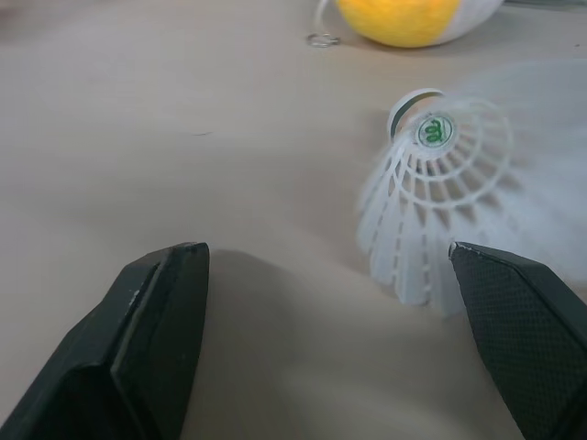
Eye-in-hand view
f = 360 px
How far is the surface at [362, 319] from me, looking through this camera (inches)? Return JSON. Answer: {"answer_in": 3.9}
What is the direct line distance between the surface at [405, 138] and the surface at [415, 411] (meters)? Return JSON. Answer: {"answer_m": 0.084}
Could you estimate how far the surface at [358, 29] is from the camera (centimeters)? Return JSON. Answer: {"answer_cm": 19.8}
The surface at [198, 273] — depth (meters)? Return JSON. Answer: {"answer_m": 0.086}
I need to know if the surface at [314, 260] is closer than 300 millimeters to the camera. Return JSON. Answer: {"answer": true}
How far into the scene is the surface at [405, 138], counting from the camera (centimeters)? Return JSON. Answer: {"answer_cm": 12.4}
